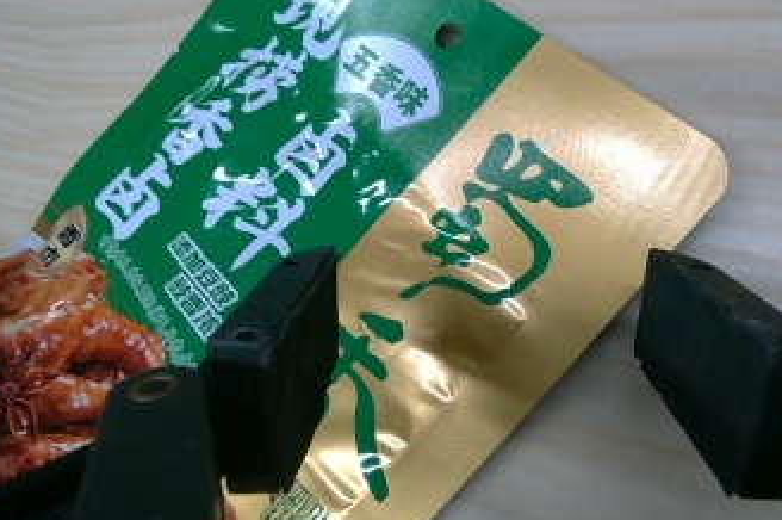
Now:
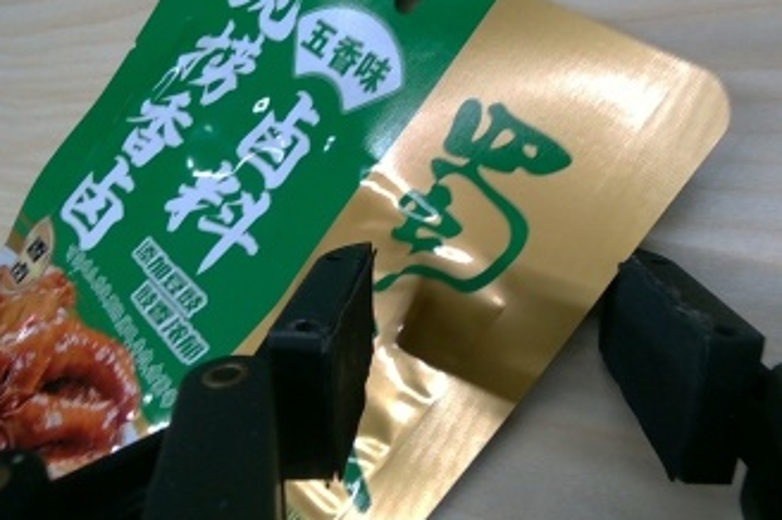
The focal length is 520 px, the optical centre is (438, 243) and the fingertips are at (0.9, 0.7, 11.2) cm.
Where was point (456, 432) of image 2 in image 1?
[473, 430]
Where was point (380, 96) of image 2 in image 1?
[417, 121]
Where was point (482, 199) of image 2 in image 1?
[509, 222]
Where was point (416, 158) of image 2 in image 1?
[448, 181]
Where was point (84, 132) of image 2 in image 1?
[123, 127]
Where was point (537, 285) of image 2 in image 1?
[557, 301]
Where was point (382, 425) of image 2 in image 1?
[404, 422]
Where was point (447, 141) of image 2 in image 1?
[479, 169]
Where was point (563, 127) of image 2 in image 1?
[588, 168]
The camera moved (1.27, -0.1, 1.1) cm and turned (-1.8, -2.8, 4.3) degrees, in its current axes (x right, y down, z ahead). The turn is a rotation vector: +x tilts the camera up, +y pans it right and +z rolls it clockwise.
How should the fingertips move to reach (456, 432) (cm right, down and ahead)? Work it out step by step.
Same point in image 1: (473, 430)
Lens distortion: small
With the camera's turn undone = (473, 430) rotated by (1.8, 2.8, -4.3) degrees = (511, 409)
Disparity in x = 511 − 456 = 55 px
Pixels from centre = 511 − 438 = 73 px
Depth = (focal length × move right − pixels from centre × move ahead) ÷ disparity = (520 × 1.27 − 73 × 1.1) ÷ 55 = (660.4 − 80.3) ÷ 55 = 580.1 ÷ 55 = 10.5 cm
Right of the camera = (x − centre x) × depth ÷ focal length = (456 − 438) × 10.5 ÷ 520 = 0.4 cm
Down from the camera = (y − centre y) × depth ÷ focal length = (432 − 243) × 10.5 ÷ 520 = 3.8 cm
Offset = (right, down, depth) − fingertips = (0.4, 3.8, 10.5) − (0.9, 0.7, 11.2) = (-0.5, 3.1, -0.7) cm
Would closing now pinch that exact spot? no
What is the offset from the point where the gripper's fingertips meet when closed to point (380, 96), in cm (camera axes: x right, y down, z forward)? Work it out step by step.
Same point in image 1: (417, 121)
Lens distortion: small
With the camera's turn undone = (417, 121) rotated by (1.8, 2.8, -4.3) degrees = (433, 105)
Disparity in x = 433 − 380 = 53 px
Pixels from centre = 433 − 438 = -5 px
Depth = (focal length × move right − pixels from centre × move ahead) ÷ disparity = (520 × 1.27 − (-5) × 1.1) ÷ 53 = (660.4 − (-5.5)) ÷ 53 = 665.9 ÷ 53 = 12.6 cm
Right of the camera = (x − centre x) × depth ÷ focal length = (380 − 438) × 12.6 ÷ 520 = -1.4 cm
Down from the camera = (y − centre y) × depth ÷ focal length = (96 − 243) × 12.6 ÷ 520 = -3.6 cm
Offset = (right, down, depth) − fingertips = (-1.4, -3.6, 12.6) − (0.9, 0.7, 11.2) = (-2.3, -4.3, 1.4) cm
Would closing now pinch that exact spot? no
